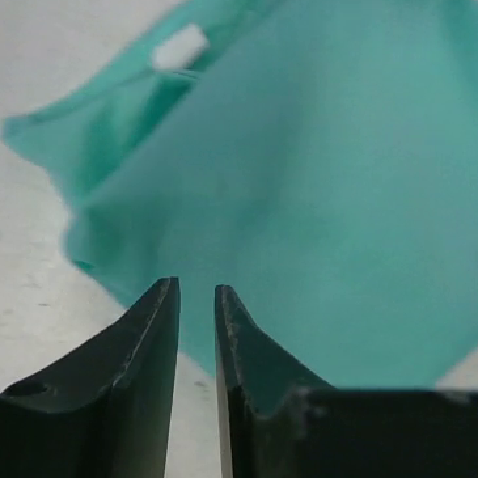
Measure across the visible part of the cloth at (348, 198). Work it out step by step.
Physical size ~ 22.7 cm
Opposite edges: (185, 4), (474, 346)
Size in pixels = sqrt((474 - 185)**2 + (346 - 4)**2) = 448 px
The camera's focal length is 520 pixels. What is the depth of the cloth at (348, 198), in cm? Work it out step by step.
Depth = focal length * physical size / size in pixels = 520 * 22.7 / 448 = 26.3 cm
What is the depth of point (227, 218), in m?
0.24
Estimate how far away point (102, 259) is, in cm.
22.9
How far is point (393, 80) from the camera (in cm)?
24.7
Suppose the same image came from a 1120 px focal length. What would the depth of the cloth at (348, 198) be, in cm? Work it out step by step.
Depth = focal length * physical size / size in pixels = 1120 * 22.7 / 448 = 56.8 cm
